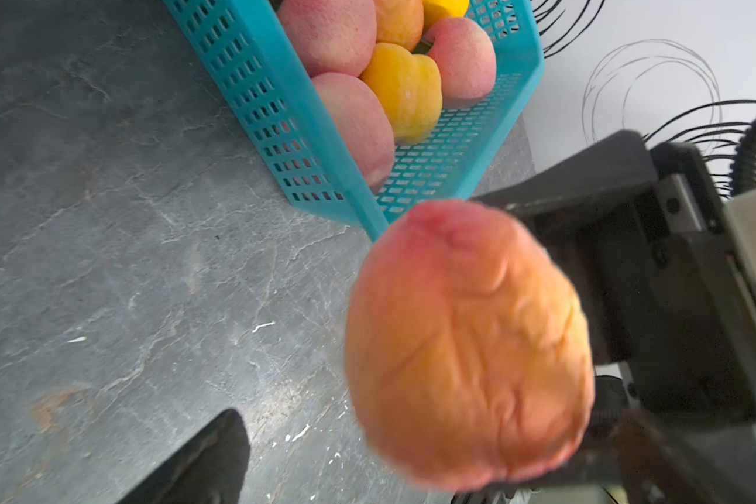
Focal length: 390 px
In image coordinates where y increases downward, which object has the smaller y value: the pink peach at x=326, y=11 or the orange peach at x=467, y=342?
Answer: the pink peach
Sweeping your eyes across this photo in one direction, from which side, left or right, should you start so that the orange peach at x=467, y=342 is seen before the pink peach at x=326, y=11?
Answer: right
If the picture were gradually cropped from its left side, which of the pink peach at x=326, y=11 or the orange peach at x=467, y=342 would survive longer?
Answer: the orange peach
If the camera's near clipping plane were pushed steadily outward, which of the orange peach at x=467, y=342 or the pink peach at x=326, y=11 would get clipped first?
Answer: the orange peach
